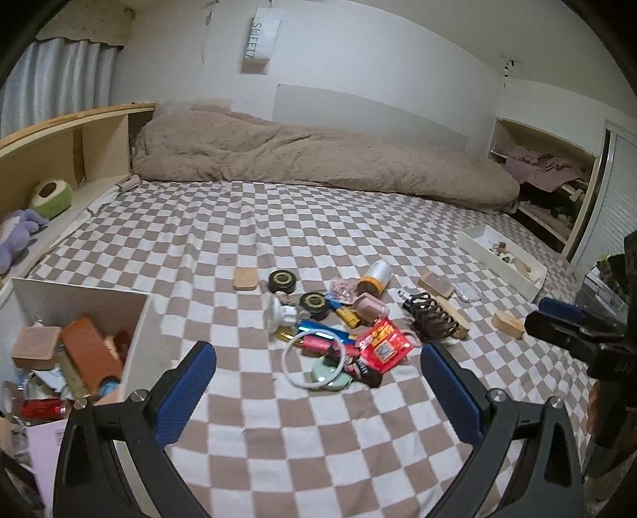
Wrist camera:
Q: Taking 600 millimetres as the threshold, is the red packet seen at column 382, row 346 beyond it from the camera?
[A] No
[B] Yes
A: A
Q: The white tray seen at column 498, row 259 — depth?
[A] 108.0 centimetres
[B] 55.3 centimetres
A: B
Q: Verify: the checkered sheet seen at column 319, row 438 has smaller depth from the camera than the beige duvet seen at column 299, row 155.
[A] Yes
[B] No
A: A
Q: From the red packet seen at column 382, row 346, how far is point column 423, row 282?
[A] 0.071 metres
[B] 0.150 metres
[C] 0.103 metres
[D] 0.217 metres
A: D
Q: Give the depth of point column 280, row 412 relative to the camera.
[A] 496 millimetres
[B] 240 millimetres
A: B
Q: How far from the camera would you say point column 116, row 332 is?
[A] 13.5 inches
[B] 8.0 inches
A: B
